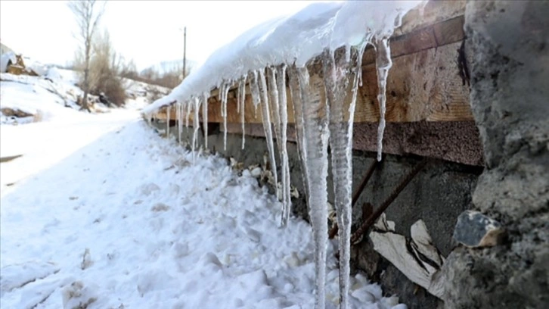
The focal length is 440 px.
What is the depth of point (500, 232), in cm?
69.8
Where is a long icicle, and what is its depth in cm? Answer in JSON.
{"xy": [281, 132], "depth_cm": 140.6}
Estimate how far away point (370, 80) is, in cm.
117.7
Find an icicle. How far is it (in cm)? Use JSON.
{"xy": [284, 138], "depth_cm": 140.5}
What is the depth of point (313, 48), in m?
1.032
